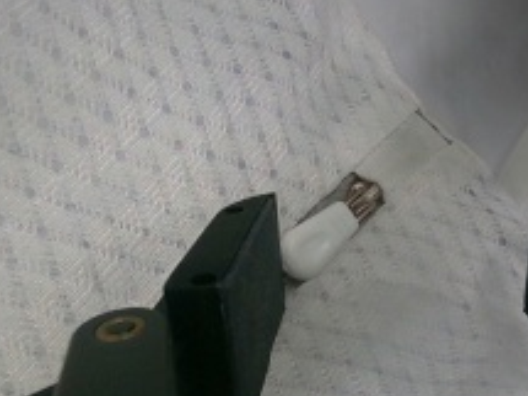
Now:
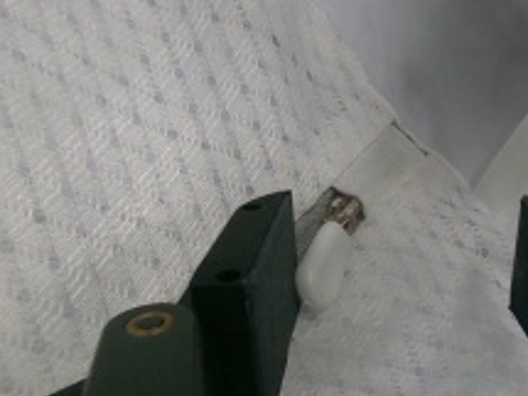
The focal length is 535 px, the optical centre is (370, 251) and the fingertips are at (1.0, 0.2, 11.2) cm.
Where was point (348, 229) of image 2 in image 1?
[364, 214]
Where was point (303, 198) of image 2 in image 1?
[323, 182]
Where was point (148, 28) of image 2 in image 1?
[178, 20]
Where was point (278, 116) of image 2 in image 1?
[298, 106]
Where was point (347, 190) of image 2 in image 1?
[367, 176]
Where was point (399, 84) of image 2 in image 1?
[425, 73]
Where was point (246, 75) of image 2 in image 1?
[271, 65]
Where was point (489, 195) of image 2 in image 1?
[512, 184]
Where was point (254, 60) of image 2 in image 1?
[280, 52]
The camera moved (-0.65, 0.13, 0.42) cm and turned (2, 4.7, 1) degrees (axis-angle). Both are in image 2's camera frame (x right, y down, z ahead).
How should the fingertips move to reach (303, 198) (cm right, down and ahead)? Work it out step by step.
In image 1: (323, 182)
Lens distortion: small
With the camera's turn undone = (323, 182) rotated by (-2, -4.7, -1) degrees = (278, 202)
Shift in x = 278 − 303 = -25 px
Pixels from centre = 278 − 370 = -92 px
Depth = (focal length × move right − pixels from centre × move ahead) / shift = (535 × (-0.65) − (-92) × 0.42) / (-25) = (-347.75 − (-38.64)) / (-25) = -309.11 / (-25) = 12.4 cm
Right of the camera = (x − centre x) × depth / focal length = (303 − 370) × 12.4 / 535 = -1.6 cm
Down from the camera = (y − centre y) × depth / focal length = (198 − 251) × 12.4 / 535 = -1.2 cm
From the fingertips = (right, down, depth) − fingertips = (-1.6, -1.2, 12.4) − (1.0, 0.2, 11.2) = (-2.6, -1.4, 1.2) cm
Between the fingers? no
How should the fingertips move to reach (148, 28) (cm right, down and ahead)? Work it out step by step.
In image 1: (178, 20)
Lens distortion: small
With the camera's turn undone = (178, 20) rotated by (-2, -4.7, -1) degrees = (126, 38)
Shift in x = 126 − 148 = -22 px
Pixels from centre = 126 − 370 = -244 px
Depth = (focal length × move right − pixels from centre × move ahead) / shift = (535 × (-0.65) − (-244) × 0.42) / (-22) = (-347.75 − (-102.48)) / (-22) = -245.27 / (-22) = 11.1 cm
Right of the camera = (x − centre x) × depth / focal length = (148 − 370) × 11.1 / 535 = -4.6 cm
Down from the camera = (y − centre y) × depth / focal length = (28 − 251) × 11.1 / 535 = -4.6 cm
From the fingertips = (right, down, depth) − fingertips = (-4.6, -4.6, 11.1) − (1.0, 0.2, 11.2) = (-5.6, -4.8, -0.1) cm
Between the fingers? no
